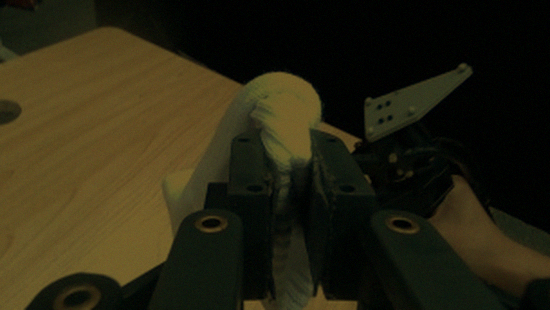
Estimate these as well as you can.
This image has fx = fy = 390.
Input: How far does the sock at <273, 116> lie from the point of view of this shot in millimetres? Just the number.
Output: 111
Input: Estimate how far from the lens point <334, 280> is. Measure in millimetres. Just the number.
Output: 83
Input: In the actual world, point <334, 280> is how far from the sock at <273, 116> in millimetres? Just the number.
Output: 48
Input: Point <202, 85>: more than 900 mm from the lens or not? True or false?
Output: False.
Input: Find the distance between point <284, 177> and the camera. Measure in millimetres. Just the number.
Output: 97
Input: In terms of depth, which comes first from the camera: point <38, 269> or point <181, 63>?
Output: point <38, 269>
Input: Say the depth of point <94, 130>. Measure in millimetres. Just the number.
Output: 417
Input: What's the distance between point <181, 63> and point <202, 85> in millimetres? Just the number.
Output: 62
